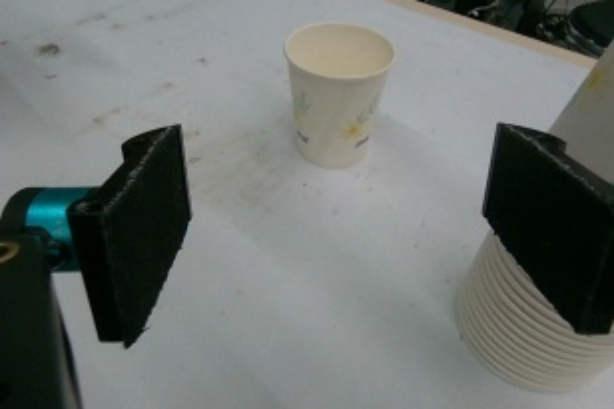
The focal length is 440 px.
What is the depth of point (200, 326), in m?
0.22
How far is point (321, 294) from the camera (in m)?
0.24
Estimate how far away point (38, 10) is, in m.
0.49
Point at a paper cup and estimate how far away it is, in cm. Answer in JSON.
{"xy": [339, 54], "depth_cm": 30.6}
